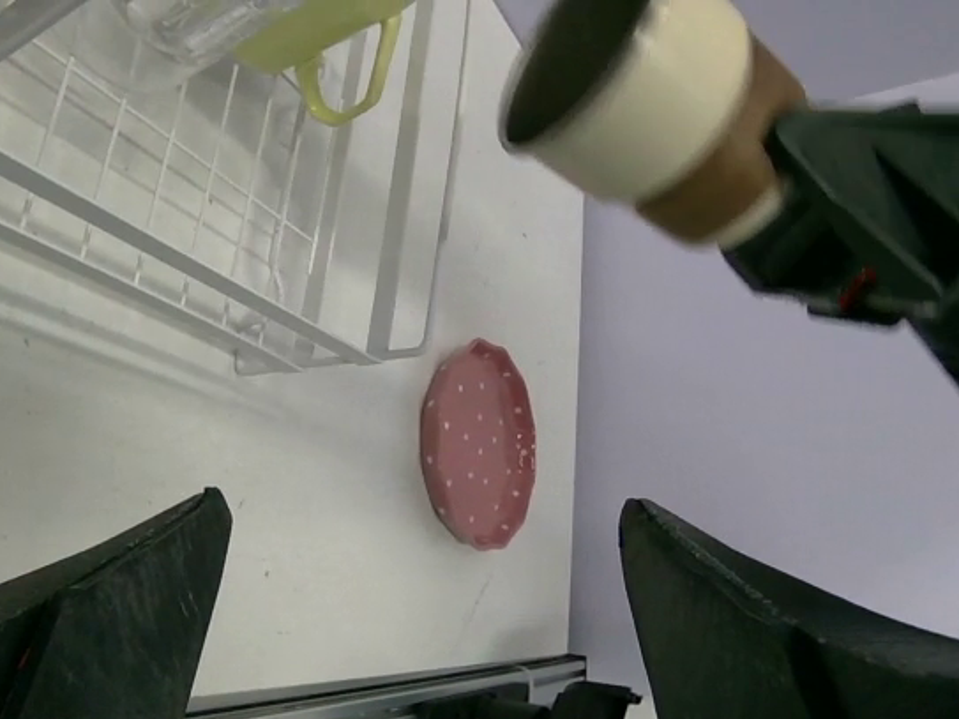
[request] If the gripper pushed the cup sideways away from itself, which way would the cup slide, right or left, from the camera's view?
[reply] right
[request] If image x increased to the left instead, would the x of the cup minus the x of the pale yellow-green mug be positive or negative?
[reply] negative
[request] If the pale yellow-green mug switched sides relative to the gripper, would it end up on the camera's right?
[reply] yes
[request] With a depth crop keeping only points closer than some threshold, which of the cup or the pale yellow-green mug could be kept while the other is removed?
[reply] the cup
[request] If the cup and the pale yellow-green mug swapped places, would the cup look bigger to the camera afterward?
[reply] no
